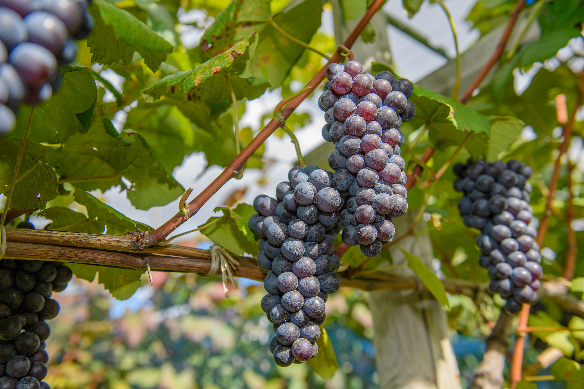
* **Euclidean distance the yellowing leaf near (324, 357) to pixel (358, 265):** 9.1 cm.
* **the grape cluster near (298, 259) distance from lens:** 30.5 cm.
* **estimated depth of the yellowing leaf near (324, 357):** 41.0 cm.
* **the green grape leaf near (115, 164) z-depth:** 41.2 cm.
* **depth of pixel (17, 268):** 32.8 cm.
